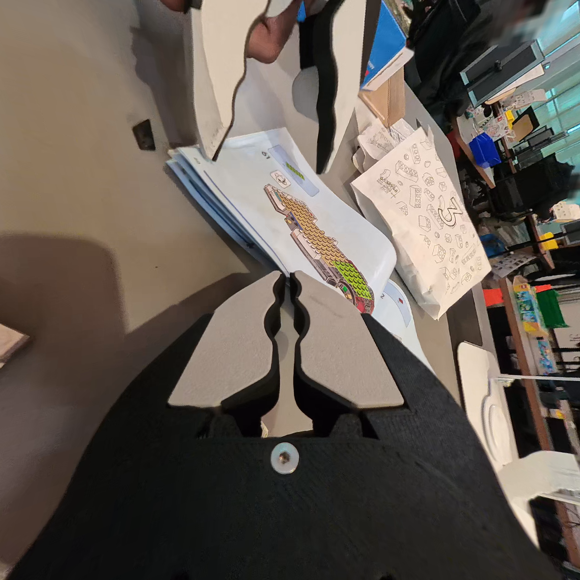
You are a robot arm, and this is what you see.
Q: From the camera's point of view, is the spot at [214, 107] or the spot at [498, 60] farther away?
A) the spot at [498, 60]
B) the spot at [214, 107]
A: A) the spot at [498, 60]
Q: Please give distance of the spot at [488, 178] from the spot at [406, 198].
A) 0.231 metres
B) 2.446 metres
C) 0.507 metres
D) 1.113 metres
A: B) 2.446 metres
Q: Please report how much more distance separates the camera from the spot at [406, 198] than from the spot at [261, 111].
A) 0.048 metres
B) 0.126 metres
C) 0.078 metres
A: A) 0.048 metres
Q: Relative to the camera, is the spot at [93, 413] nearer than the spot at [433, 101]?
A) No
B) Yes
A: B) Yes
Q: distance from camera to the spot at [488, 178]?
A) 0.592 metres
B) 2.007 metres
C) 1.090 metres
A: B) 2.007 metres
